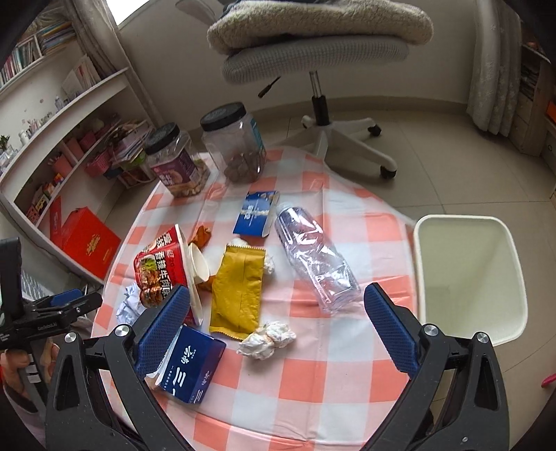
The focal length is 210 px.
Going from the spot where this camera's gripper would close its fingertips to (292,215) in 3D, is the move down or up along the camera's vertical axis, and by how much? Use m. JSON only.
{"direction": "up", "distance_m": 0.052}

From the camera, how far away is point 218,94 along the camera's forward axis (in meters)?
1.06

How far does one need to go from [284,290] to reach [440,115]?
1372 millimetres

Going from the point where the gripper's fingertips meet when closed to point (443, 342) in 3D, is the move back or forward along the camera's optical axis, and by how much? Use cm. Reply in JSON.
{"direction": "back", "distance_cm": 7.6}

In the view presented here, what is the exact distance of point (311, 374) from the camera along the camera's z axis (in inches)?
8.39

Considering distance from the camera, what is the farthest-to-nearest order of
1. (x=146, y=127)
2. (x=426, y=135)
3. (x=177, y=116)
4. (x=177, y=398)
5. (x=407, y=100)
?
1. (x=177, y=116)
2. (x=146, y=127)
3. (x=407, y=100)
4. (x=426, y=135)
5. (x=177, y=398)

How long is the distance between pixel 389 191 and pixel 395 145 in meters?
0.30

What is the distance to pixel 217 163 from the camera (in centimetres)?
42.7

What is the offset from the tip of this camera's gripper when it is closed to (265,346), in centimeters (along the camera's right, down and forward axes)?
(-1.5, 10.1, 9.0)

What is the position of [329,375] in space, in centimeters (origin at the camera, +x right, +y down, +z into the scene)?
(6.2, 17.9, 20.7)

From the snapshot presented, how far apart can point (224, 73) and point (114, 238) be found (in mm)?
985

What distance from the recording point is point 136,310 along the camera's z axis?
10.25 inches

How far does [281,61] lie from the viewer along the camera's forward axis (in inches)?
12.97

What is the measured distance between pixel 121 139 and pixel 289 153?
3.605 feet

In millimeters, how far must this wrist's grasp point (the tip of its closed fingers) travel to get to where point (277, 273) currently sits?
184

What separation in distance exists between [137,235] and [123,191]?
1.19 meters

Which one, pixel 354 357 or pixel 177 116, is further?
pixel 177 116

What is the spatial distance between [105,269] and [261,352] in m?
1.05

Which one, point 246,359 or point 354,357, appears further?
point 246,359

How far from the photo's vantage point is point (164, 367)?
22.9 cm

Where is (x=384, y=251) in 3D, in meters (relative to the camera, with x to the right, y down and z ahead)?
(0.155, 0.036, 0.283)

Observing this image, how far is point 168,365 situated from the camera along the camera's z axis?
218mm

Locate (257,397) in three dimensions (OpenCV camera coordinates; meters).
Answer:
(-0.026, 0.216, 0.207)

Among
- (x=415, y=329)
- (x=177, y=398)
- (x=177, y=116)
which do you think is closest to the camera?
(x=415, y=329)

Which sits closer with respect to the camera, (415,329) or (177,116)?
(415,329)

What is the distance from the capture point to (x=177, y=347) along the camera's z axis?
0.23 m

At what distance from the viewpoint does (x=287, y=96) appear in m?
1.07
